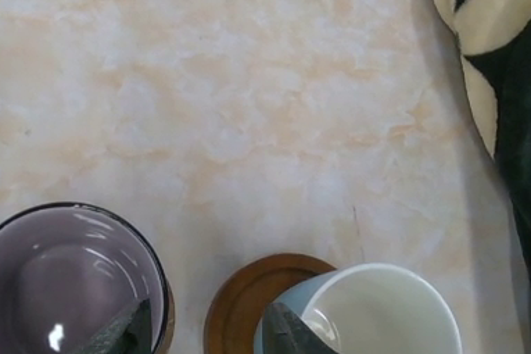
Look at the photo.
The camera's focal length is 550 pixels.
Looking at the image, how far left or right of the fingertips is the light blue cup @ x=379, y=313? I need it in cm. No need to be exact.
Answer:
9 cm right.
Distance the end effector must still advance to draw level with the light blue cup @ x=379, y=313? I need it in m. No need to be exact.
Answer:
~0.08 m.
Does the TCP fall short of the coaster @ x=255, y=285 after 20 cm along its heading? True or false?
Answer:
False.
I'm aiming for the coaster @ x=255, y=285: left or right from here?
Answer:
Right.
